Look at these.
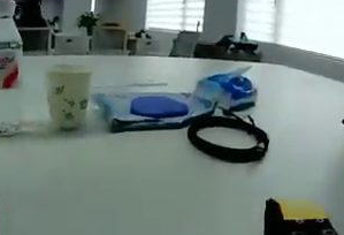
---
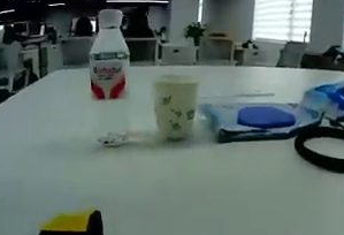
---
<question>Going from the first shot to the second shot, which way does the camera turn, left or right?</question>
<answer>Left.</answer>
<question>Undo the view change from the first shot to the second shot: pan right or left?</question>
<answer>Right.</answer>
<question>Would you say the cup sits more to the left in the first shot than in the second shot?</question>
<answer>Yes.</answer>
